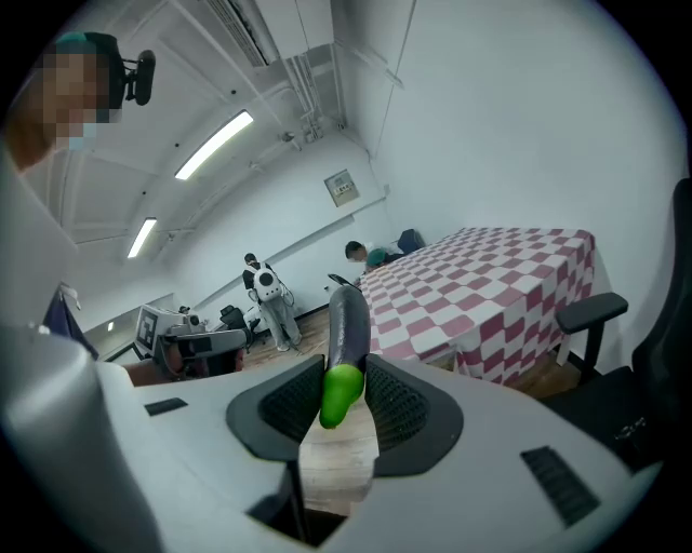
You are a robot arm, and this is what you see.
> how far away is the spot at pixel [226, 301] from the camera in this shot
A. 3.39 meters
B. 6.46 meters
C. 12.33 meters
A
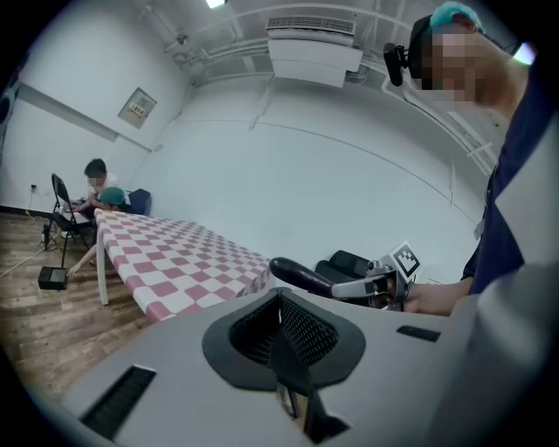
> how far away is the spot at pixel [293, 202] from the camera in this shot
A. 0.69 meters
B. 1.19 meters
B
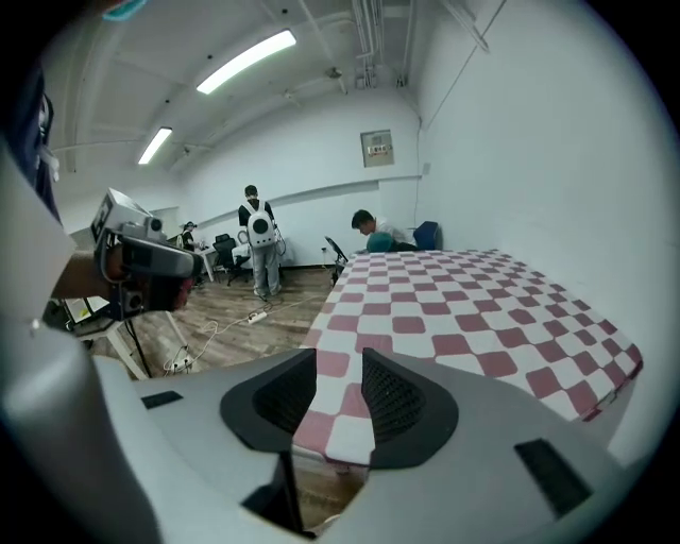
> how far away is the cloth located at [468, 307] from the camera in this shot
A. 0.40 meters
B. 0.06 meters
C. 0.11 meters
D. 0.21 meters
A
